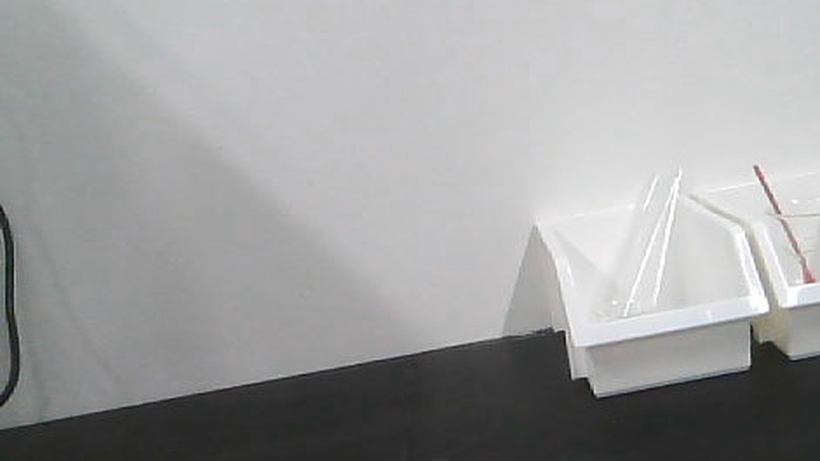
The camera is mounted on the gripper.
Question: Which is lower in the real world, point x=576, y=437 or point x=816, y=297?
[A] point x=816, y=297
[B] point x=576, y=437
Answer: B

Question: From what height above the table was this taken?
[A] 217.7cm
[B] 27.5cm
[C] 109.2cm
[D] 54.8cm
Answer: B

